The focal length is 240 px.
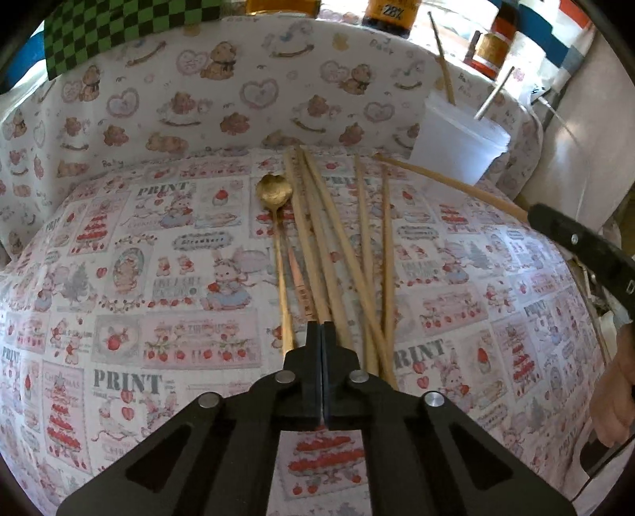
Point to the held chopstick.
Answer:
[455,183]

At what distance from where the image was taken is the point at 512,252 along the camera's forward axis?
0.215 meters

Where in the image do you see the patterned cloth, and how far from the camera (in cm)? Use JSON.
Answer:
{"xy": [139, 246], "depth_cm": 14.7}

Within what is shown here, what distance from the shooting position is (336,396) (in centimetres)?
7.2

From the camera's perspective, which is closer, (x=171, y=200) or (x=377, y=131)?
(x=171, y=200)

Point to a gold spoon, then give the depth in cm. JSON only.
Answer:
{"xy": [274, 194], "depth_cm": 17.9}

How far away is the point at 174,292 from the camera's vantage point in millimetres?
135

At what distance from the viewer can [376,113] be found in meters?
0.229

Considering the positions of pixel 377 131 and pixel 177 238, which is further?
pixel 377 131

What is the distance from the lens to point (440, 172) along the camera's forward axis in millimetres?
204

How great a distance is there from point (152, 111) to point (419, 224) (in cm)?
27.2

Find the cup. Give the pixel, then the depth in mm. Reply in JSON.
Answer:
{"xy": [456, 139], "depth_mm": 167}

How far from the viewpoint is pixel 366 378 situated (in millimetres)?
76

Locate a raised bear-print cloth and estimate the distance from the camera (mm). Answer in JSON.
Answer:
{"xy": [238, 87], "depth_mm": 168}

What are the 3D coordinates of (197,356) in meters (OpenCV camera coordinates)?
(-0.065, 0.050, 0.116)

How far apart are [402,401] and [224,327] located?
0.336ft

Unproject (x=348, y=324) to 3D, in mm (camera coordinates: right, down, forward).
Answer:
(20, 35, 142)

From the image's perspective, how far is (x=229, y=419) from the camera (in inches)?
2.35

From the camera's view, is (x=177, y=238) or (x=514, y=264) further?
(x=514, y=264)

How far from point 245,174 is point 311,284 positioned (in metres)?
0.127

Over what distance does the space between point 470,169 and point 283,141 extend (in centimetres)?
19.4

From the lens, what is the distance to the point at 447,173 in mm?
200
